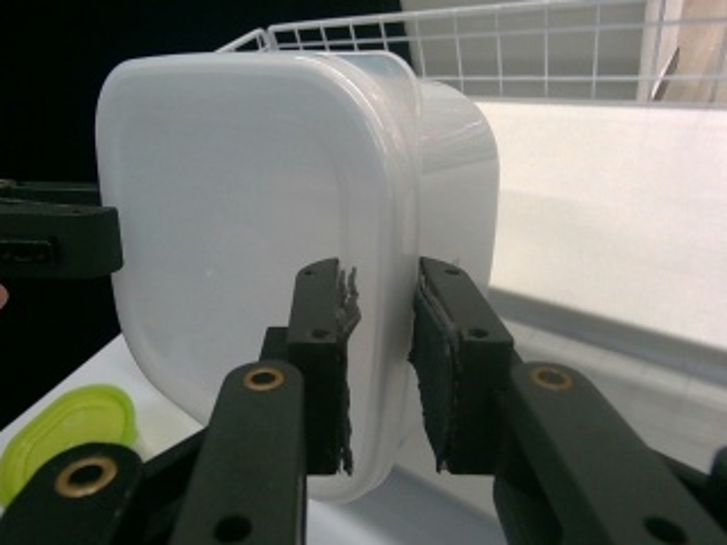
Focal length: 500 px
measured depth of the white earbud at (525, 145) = Not in the image
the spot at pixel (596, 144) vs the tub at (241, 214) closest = The tub at (241, 214)
